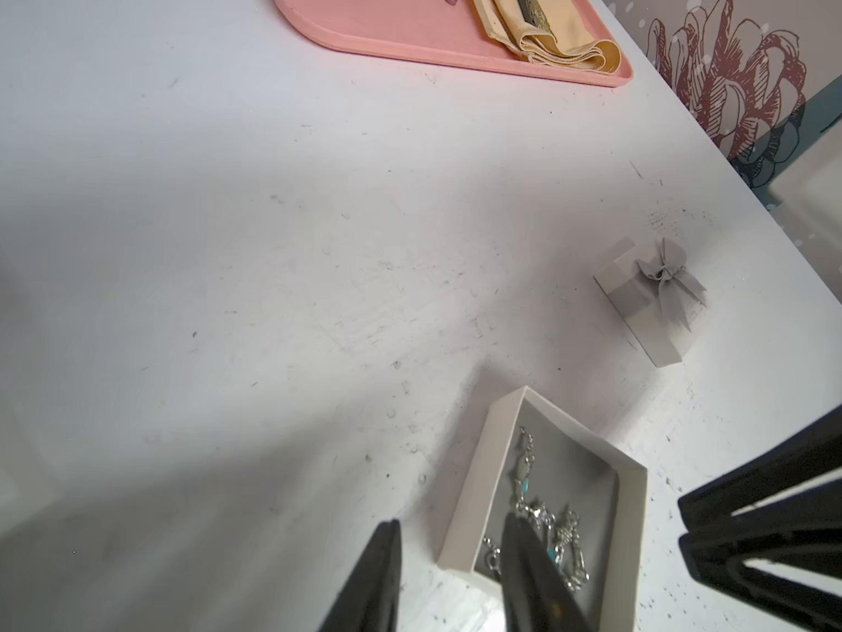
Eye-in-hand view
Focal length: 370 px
For the next grasp on the grey bow, shift left or shift right? Answer in JSON.

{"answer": "right"}

For alignment with the white lift-off lid jewelry box seen at (459, 555), what lateral step should the arm take in cm? Answer in JSON. Use signs: + is left.

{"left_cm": -0.3}

If I want the jaws centered on the white lift-off lid jewelry box seen at (459, 555) vertically in the wrist view, how far up or down do I go in cm? Answer in JSON. Positive means down.

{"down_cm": 5.0}

gripper pushed 10 cm where it points... still short of the grey bow? Answer in JSON.

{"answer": true}

How much distance separates the camera from the white lift-off lid jewelry box seen at (459, 555) in cm? Answer in JSON.

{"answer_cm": 14.2}

